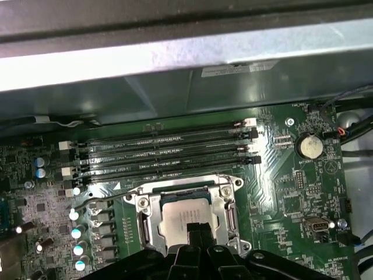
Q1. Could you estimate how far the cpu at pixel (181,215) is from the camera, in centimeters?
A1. 18.9

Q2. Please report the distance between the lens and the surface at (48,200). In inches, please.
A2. 7.6

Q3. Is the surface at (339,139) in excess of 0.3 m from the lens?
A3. no

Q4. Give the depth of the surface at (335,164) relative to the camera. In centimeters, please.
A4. 20.3

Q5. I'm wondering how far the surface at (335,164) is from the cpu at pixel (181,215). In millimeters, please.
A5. 143

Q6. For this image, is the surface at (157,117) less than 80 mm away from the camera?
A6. no

